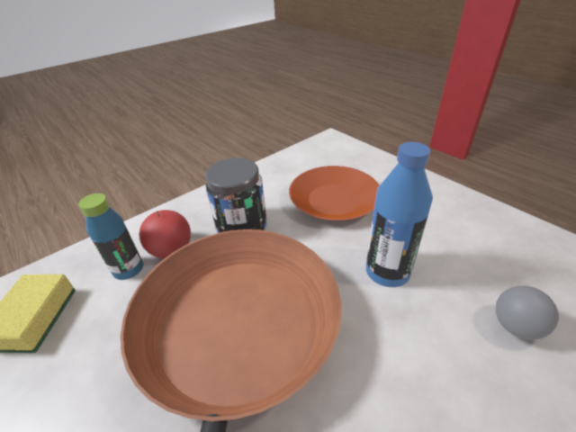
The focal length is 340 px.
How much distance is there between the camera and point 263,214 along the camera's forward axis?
0.508 metres

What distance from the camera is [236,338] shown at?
0.387m

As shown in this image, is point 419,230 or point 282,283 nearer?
point 419,230

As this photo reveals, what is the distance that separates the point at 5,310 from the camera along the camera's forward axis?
15.59 inches

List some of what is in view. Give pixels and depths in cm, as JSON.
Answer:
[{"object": "pan", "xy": [230, 326], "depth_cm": 40.0}, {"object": "plate", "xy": [334, 193], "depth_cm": 59.2}, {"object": "ball", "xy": [526, 312], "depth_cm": 34.5}, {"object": "bottle", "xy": [400, 218], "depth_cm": 36.3}]

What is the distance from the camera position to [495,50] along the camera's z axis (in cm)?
152.3

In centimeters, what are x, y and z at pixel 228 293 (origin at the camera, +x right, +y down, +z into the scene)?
(-7.7, 10.1, 43.6)

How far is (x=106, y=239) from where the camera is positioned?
419 millimetres

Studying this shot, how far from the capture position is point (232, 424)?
1.060 feet

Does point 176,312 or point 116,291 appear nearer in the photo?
point 176,312

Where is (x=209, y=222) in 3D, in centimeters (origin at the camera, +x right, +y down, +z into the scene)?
(-12.9, 1.1, 55.3)

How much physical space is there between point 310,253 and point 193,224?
0.222 metres

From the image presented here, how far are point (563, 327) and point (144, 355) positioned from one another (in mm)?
467

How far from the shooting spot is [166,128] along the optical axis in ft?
7.800

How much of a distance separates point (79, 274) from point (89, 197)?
13.7 centimetres

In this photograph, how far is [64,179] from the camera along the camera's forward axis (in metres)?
1.919

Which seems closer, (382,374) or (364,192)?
(382,374)

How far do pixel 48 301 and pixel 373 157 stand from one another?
1.916ft
